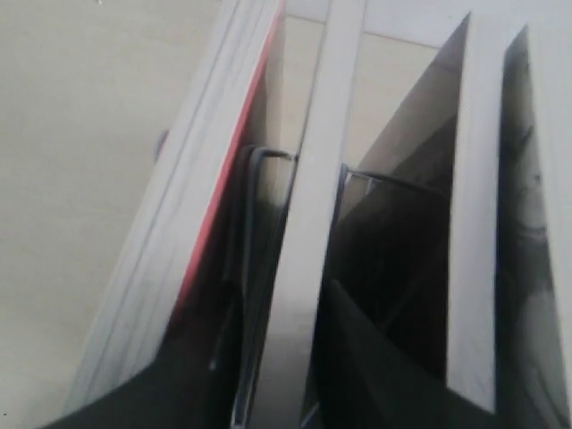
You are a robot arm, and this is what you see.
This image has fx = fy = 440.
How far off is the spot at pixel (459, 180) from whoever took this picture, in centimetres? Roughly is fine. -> 11 cm
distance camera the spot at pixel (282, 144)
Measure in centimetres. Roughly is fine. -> 36 cm
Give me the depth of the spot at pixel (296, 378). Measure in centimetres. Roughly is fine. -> 9 cm
